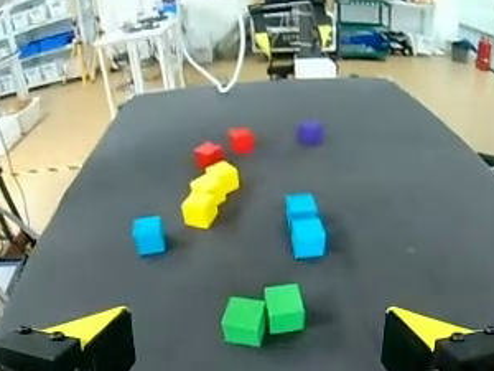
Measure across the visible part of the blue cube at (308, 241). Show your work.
Physical size ≈ 4.3 cm
Opposite edges: (306, 217), (310, 258)
Size in pixels = √((310 - 306)² + (258 - 217)²) = 41 px
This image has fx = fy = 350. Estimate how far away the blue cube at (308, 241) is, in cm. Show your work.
Distance from the camera = focal length · physical size / size in pixels = 350 · 4.3 / 41 = 36.7 cm
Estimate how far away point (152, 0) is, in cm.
370.9
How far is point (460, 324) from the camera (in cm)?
27.3
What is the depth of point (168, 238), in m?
0.394
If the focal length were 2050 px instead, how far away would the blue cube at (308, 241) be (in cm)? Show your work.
Distance from the camera = focal length · physical size / size in pixels = 2050 · 4.3 / 41 = 215.0 cm
